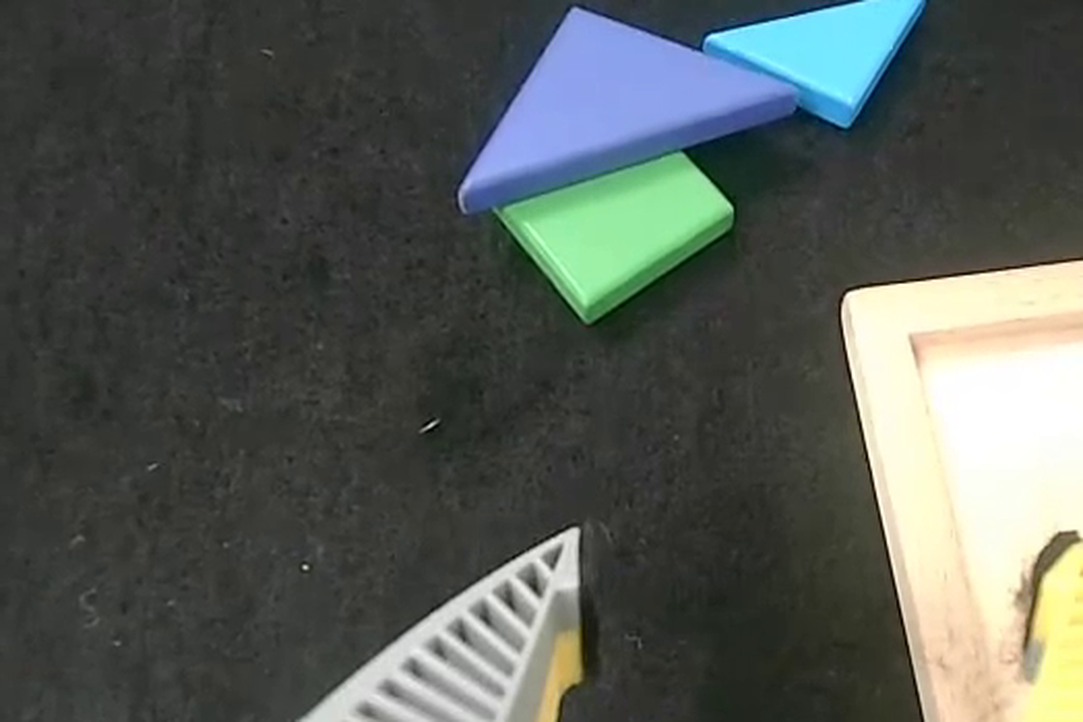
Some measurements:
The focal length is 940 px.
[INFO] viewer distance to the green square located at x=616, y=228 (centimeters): 17.3
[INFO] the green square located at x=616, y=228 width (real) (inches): 0.9
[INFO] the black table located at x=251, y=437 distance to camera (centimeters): 17.1
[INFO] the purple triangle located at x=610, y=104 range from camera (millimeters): 172
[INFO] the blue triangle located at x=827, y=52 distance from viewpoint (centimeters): 18.5
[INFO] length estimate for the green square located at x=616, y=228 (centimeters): 3.5
